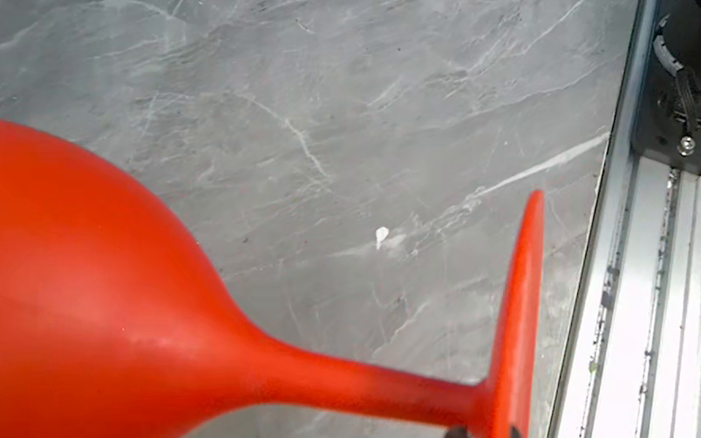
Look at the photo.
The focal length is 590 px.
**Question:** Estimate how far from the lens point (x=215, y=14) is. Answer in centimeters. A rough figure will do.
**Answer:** ~45 cm

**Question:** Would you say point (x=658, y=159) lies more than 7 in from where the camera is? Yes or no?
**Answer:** yes

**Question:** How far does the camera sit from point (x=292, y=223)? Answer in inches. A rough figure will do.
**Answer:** ~15 in

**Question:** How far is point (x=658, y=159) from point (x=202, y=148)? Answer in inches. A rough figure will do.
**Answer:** ~12 in

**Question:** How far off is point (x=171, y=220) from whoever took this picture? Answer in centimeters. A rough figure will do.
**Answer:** ~13 cm

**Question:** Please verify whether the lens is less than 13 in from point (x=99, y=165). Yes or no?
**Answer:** yes

